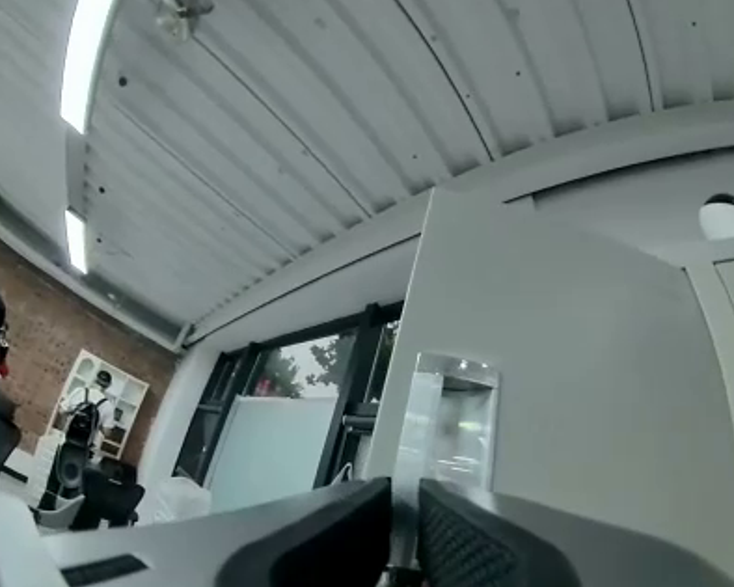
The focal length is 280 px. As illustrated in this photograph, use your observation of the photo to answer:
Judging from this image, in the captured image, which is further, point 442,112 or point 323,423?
point 323,423

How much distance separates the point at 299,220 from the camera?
1.832m

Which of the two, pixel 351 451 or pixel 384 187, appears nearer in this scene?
pixel 351 451

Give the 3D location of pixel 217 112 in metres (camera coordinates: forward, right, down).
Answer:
(1.326, -0.786, -0.951)

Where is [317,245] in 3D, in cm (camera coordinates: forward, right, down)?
(196.8, -34.0, -33.5)

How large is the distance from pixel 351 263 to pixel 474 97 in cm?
103.3

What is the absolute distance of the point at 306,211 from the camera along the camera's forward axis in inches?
69.08

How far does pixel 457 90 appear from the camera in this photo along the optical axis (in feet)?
3.310

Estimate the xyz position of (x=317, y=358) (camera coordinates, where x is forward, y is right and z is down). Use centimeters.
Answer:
(200.5, -36.4, 46.4)

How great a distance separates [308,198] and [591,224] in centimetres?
143.9

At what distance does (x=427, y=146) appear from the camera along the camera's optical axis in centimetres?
125.0

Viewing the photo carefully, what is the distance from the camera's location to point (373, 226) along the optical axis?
159.5 cm

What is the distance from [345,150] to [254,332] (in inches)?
79.67

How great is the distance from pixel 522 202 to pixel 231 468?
2.676m

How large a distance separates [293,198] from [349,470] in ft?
5.024

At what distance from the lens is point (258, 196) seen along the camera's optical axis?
174.1 cm

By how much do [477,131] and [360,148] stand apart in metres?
0.549

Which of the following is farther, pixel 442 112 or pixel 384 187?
pixel 384 187

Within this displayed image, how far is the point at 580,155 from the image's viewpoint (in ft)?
2.834

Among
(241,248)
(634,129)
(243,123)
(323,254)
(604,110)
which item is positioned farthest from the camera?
(241,248)

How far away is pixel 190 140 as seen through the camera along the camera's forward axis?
4.874 feet

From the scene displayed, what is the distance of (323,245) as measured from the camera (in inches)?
76.71

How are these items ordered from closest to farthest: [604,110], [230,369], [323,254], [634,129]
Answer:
[634,129] → [604,110] → [323,254] → [230,369]
